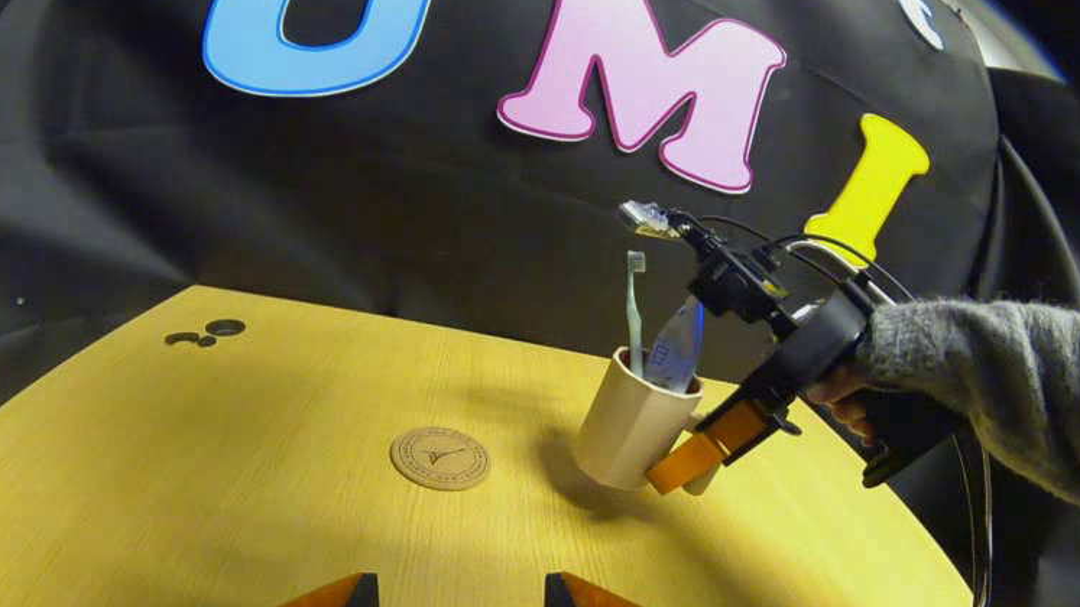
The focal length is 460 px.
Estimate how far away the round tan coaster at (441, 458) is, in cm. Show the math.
True size ≈ 9.2 cm
Edges: (391, 458), (490, 458)
Apparent size = 490 - 391 = 99 px
Distance = focal length × true size / apparent size = 460 × 9.2 / 99 = 42.7 cm
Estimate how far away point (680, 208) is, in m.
0.542
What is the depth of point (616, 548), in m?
0.340
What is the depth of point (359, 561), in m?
0.285
